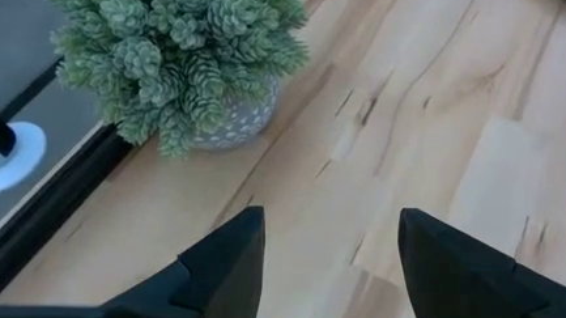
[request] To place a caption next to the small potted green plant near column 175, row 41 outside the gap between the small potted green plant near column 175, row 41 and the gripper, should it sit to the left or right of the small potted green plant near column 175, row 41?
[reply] left
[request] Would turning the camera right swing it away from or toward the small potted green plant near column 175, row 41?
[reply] away from
